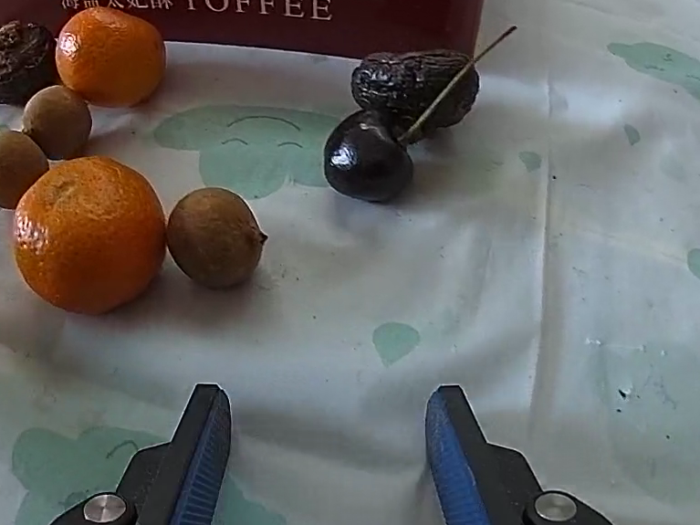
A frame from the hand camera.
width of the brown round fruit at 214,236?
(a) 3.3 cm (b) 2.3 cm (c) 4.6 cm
b
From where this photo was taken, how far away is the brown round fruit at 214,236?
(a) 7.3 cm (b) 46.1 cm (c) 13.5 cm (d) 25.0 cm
c
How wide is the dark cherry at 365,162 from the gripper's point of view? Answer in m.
0.022 m.
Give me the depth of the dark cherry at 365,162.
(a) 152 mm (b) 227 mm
a
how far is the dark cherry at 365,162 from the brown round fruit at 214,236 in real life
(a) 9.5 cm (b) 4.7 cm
b
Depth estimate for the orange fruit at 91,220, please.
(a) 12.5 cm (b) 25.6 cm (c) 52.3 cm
a
